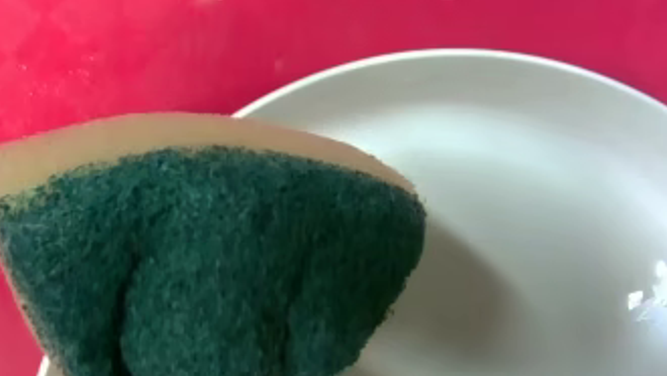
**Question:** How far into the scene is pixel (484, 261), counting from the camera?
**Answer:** Approximately 16.3 centimeters.

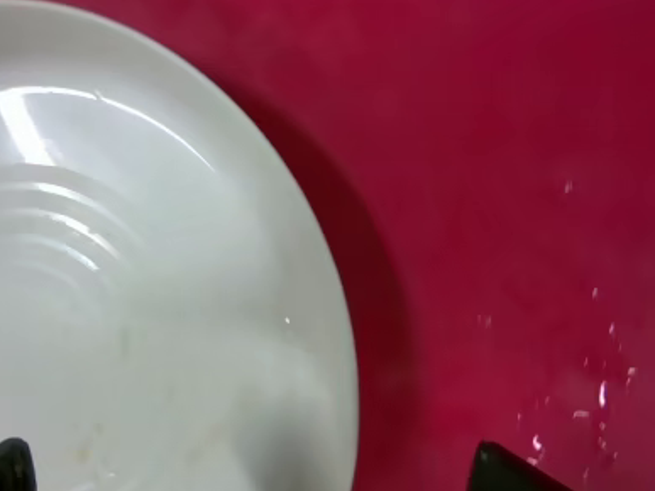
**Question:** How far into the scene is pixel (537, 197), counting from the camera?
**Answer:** Approximately 13.3 centimeters.

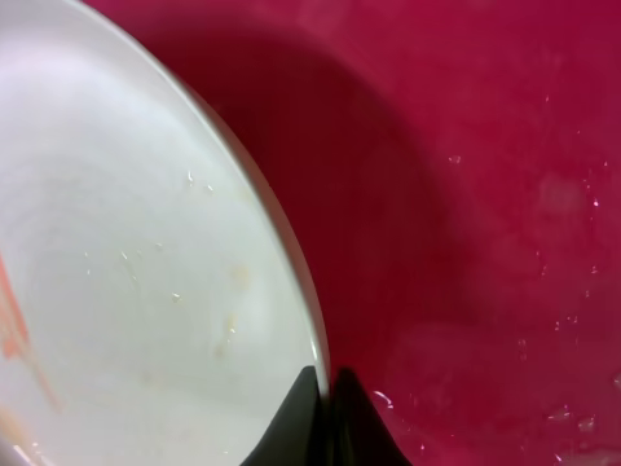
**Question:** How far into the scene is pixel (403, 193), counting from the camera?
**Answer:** Approximately 10.7 centimeters.

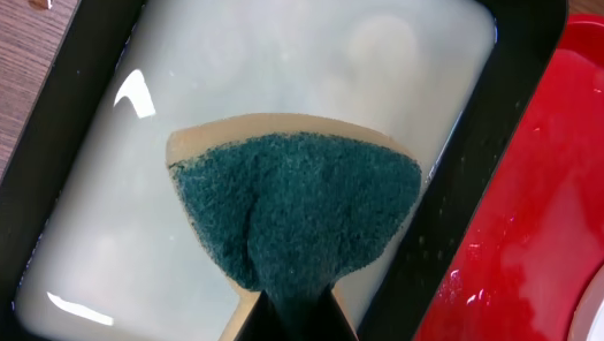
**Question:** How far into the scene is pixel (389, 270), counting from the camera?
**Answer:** Approximately 20.4 centimeters.

